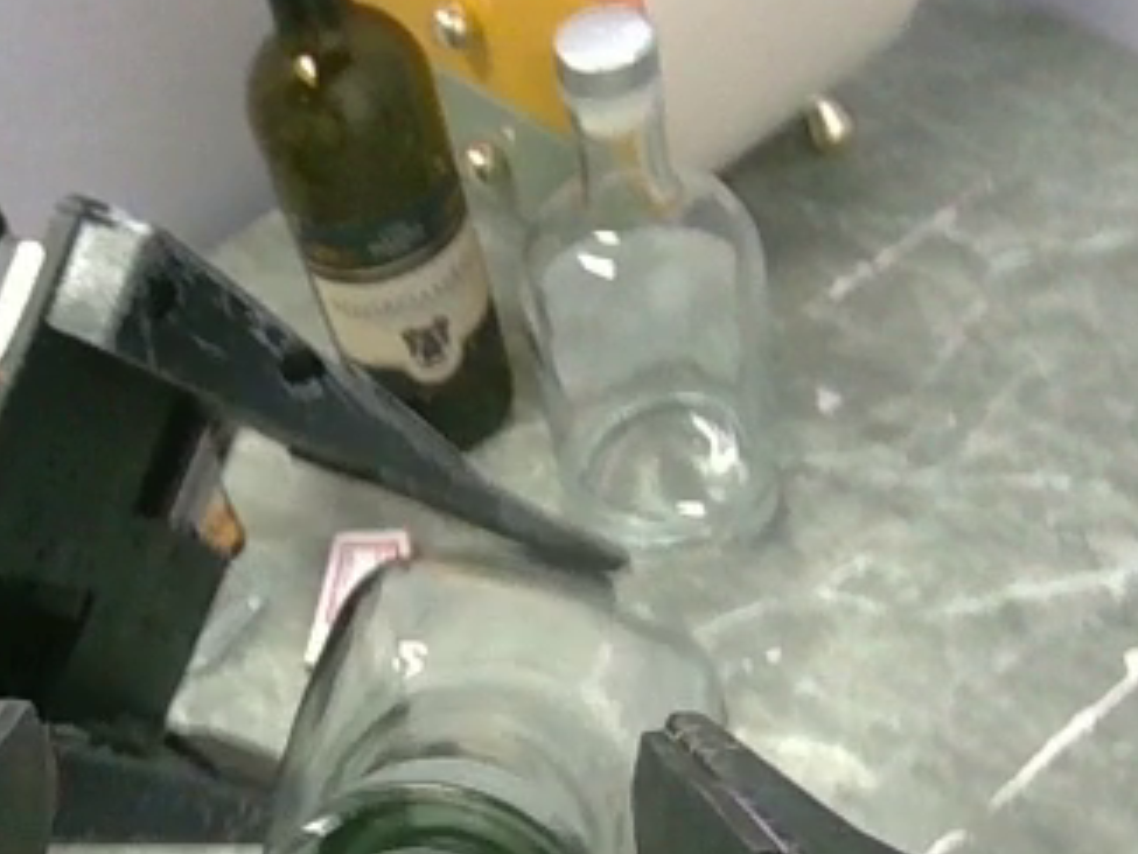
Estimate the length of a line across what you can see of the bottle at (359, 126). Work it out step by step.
True span: about 7.0 cm
Edge pixels: (263, 154), (438, 104)
Apparent span = sqrt((438 - 263)^2 + (154 - 104)^2) = 182 px
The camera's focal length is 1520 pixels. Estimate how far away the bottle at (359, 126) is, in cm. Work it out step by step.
Distance = focal length * true span / apparent span = 1520 * 7.0 / 182 = 58.5 cm
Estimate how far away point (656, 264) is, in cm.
54.5
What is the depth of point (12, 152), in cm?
76.4
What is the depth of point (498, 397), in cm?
69.6
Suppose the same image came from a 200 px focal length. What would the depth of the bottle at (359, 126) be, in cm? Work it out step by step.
Distance = focal length * true span / apparent span = 200 * 7.0 / 182 = 7.7 cm
